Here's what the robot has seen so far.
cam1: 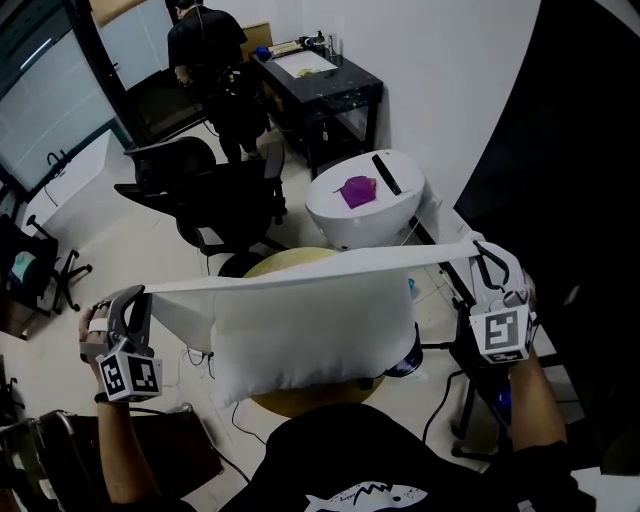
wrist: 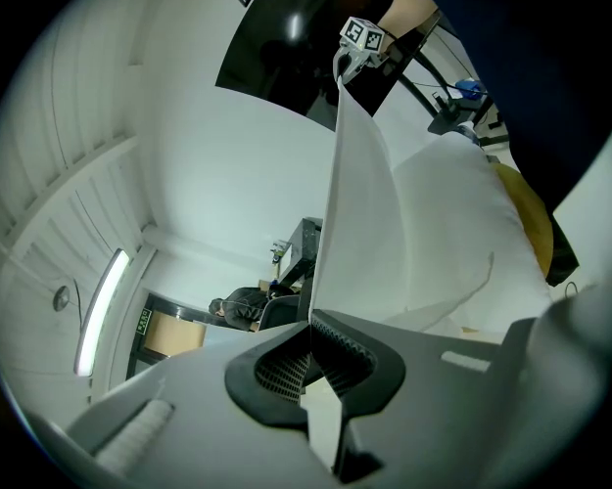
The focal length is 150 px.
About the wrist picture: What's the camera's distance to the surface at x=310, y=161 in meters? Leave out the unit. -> 1.1
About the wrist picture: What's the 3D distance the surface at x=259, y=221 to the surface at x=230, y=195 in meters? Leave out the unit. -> 0.4
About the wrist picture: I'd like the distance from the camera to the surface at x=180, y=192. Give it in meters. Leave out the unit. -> 1.3
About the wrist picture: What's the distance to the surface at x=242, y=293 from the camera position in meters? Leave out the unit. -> 1.4
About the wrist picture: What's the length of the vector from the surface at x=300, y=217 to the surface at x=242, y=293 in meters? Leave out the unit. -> 1.0
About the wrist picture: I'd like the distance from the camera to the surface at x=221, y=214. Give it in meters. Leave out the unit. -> 1.5
